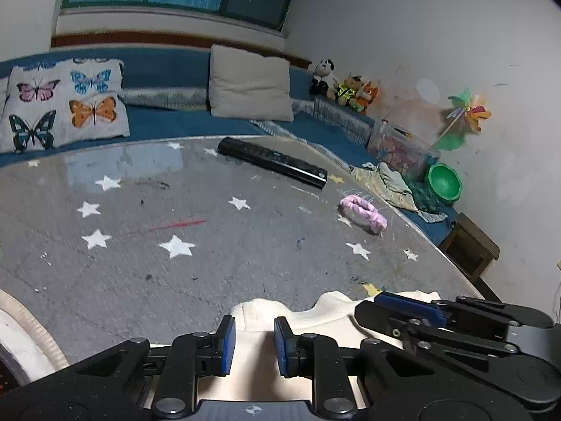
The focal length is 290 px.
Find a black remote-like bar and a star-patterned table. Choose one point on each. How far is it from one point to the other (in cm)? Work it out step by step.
Black remote-like bar: at (272, 163), depth ≈ 38.9 cm
Star-patterned table: at (214, 233), depth ≈ 26.6 cm
Offset in the image plane ≈ 12.3 cm
Depth offset = 38.9 - 26.6 = 12.3 cm
Total distance = √(offset in the image plane² + depth offset²) = √(12.3² + 12.3²) = 17.4 cm
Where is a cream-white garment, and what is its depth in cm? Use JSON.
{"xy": [303, 314], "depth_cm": 20.1}
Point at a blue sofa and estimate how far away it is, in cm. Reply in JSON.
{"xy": [160, 120], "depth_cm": 129.1}
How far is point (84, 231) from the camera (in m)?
0.22
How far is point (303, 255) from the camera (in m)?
0.28
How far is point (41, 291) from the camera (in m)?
0.17
